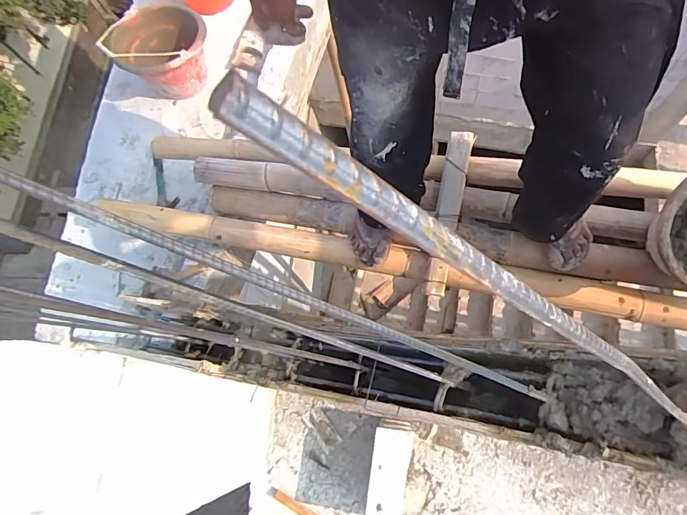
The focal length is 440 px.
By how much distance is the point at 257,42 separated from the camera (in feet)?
5.076

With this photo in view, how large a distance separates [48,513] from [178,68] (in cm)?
126.5

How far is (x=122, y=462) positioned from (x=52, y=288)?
63.1 cm

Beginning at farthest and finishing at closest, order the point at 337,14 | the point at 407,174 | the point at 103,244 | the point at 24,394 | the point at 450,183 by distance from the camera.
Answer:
the point at 103,244
the point at 24,394
the point at 450,183
the point at 407,174
the point at 337,14

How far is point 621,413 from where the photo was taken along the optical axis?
497 millimetres

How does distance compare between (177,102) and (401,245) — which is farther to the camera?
(177,102)

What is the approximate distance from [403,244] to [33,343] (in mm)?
989

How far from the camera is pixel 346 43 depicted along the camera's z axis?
54.9cm

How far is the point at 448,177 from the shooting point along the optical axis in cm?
100.6

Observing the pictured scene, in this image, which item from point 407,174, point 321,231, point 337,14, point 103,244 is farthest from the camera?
point 103,244

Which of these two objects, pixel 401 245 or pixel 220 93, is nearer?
pixel 401 245

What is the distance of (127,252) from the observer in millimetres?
1276

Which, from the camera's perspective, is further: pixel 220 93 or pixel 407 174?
pixel 220 93

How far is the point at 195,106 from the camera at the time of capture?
1.500m

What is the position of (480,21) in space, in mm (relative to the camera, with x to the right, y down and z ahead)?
(165, -283, 499)

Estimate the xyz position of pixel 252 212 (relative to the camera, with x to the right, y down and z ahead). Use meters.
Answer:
(-0.227, -0.118, 1.171)

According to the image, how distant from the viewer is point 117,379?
1529 mm

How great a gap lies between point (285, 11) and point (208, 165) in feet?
2.257

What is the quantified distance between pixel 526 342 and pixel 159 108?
140.0 cm

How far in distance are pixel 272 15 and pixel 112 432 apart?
1.377m

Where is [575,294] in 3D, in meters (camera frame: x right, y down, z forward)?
(0.531, 0.084, 0.960)

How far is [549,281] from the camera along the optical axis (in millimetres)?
982

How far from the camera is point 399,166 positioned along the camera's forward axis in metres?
0.791
